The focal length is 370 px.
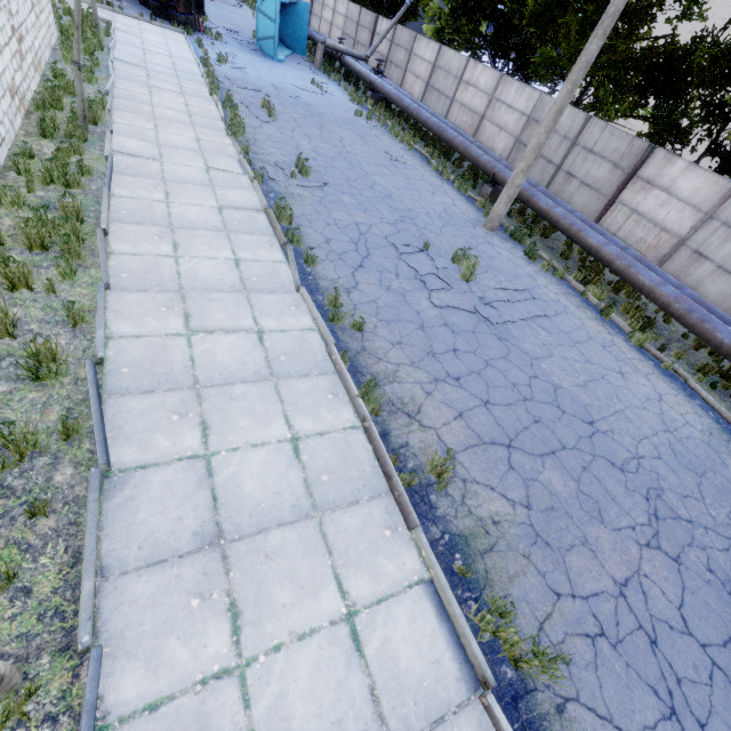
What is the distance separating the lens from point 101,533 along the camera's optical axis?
334 cm

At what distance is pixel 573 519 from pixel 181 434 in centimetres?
531

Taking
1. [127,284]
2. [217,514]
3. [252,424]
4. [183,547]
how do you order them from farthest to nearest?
[127,284], [252,424], [217,514], [183,547]

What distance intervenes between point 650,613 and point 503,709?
2.51 m

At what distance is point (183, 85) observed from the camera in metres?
13.2

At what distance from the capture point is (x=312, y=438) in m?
4.73

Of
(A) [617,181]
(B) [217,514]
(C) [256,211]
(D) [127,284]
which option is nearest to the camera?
(B) [217,514]

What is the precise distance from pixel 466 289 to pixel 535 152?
18.1ft

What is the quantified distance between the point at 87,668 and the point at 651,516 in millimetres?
7078

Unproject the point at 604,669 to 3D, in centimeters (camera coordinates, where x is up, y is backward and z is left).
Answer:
(-323, -388, -254)

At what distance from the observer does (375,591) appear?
371cm

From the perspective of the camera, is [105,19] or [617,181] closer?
[617,181]

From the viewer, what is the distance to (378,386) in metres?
5.74

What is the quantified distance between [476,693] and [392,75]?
3111cm

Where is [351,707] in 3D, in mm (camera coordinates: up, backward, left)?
(-2854, -3049, 119)

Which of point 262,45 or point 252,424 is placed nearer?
point 252,424

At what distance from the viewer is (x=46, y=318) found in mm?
4730

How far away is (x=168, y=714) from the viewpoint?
2711 mm

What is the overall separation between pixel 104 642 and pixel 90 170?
8.21m

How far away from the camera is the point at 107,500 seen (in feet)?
11.6

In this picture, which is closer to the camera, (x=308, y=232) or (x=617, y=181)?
(x=308, y=232)

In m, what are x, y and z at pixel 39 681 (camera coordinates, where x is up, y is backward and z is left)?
(-2.20, -2.54, 2.27)

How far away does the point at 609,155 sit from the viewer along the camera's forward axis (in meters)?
13.5
